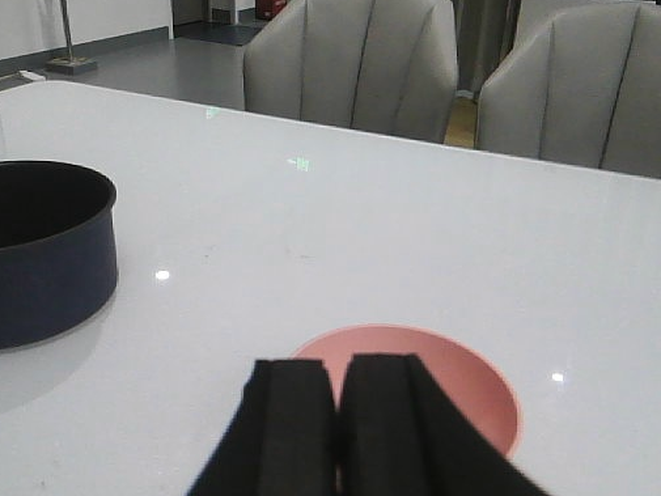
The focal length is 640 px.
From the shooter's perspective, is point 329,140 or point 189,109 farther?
point 189,109

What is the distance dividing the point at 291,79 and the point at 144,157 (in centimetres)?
67.6

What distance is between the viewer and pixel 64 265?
0.46m

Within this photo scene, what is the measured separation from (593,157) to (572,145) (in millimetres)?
47

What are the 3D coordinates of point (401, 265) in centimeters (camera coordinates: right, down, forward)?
(6.7, 1.6, 60.9)

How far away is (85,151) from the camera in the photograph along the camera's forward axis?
83.6 cm

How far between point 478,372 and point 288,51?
115.0cm

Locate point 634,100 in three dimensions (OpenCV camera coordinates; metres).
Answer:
(0.564, -0.275, 1.207)

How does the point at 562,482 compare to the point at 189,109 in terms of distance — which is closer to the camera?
the point at 562,482

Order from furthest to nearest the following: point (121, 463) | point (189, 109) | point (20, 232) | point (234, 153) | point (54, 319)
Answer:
point (189, 109) → point (234, 153) → point (20, 232) → point (54, 319) → point (121, 463)

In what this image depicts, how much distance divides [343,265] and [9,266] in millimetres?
284

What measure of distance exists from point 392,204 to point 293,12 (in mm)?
835

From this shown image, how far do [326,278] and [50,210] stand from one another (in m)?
0.26

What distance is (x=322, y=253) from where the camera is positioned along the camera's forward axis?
0.62m

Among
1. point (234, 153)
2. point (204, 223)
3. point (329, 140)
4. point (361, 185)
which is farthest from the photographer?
point (329, 140)

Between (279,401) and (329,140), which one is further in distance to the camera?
(329,140)

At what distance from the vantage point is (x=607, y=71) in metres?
1.22

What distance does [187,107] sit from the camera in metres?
1.03

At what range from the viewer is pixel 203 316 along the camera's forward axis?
51.8cm

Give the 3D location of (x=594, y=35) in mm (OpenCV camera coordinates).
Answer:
(499, -401, 1223)

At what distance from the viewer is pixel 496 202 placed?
75.3cm

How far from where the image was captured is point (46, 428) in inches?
15.92

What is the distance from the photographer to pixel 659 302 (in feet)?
1.88
